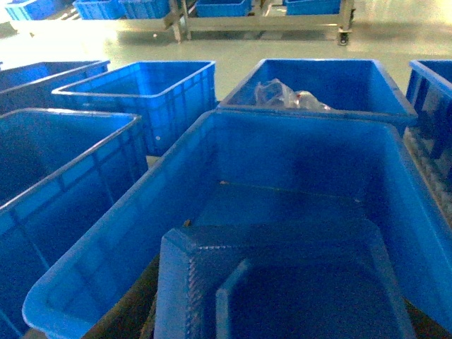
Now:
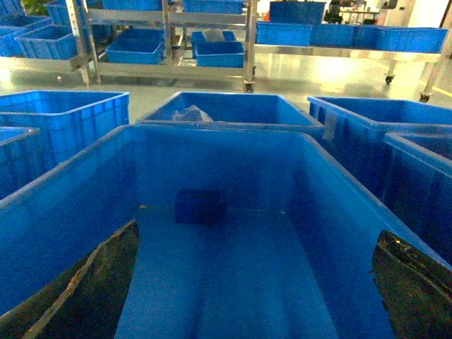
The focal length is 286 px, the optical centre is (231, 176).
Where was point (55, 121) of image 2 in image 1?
[152, 102]
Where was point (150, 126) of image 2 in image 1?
[231, 113]
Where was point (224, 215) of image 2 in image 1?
[296, 199]
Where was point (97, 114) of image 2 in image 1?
[186, 88]
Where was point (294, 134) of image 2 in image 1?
[378, 125]
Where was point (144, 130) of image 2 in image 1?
[225, 116]
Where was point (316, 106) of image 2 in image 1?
[418, 75]
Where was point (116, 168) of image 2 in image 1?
[201, 154]
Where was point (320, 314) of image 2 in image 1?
hidden
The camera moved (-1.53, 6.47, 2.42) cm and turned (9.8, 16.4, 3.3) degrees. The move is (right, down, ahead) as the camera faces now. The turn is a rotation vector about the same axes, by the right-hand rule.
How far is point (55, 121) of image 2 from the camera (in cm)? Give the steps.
Match in image 1: (152, 102)
Lens distortion: small
Corrected for the turn = (152, 102) rotated by (-9.8, -16.4, -3.3) degrees = (54, 154)
Shift in y = 154 - 121 = 33 px
Pixels from centre = 154 - 176 = -22 px
Depth = (focal length * move down - pixels from centre * move ahead) / shift = (286 * 6.47 - (-22) * 2.42) / 33 = (1850.42 - (-53.24)) / 33 = 1903.66 / 33 = 57.7 cm
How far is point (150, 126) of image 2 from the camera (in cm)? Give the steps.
Match in image 1: (231, 113)
Lens distortion: small
Corrected for the turn = (231, 113) rotated by (-9.8, -16.4, -3.3) degrees = (145, 164)
Shift in y = 164 - 126 = 38 px
Pixels from centre = 164 - 176 = -12 px
Depth = (focal length * move down - pixels from centre * move ahead) / shift = (286 * 6.47 - (-12) * 2.42) / 38 = (1850.42 - (-29.04)) / 38 = 1879.46 / 38 = 49.5 cm
